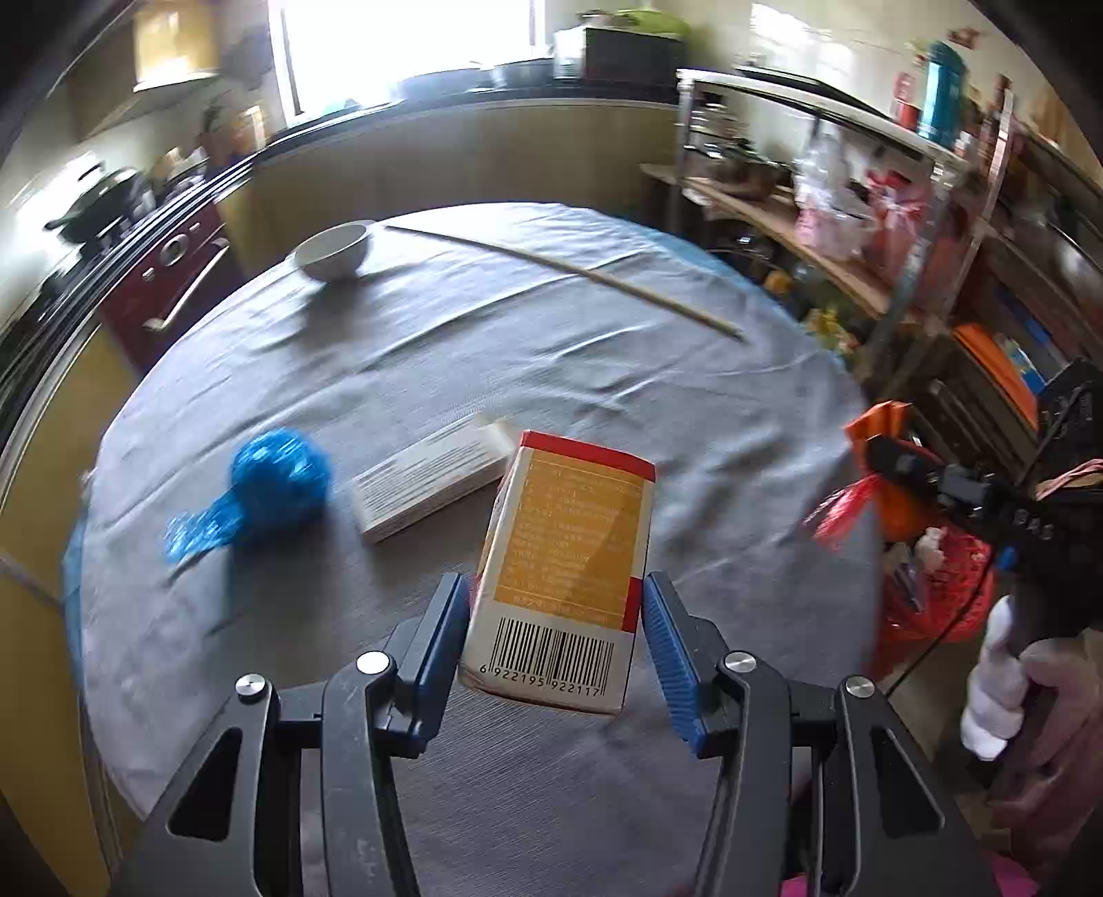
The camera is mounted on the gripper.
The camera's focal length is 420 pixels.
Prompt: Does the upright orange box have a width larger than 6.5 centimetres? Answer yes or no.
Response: No

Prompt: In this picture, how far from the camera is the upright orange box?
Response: 11.8 centimetres

